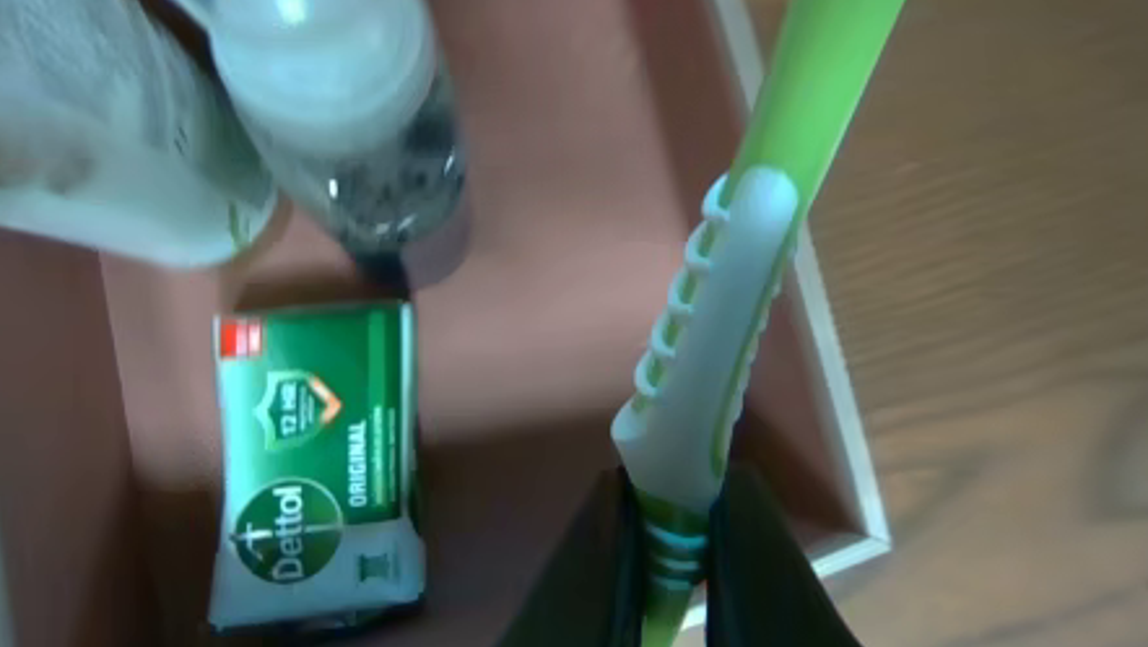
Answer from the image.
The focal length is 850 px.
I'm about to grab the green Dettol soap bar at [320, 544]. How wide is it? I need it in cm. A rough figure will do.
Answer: 5
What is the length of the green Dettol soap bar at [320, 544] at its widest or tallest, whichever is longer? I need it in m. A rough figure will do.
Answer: 0.08
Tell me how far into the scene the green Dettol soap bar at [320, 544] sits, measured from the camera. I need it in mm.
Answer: 229
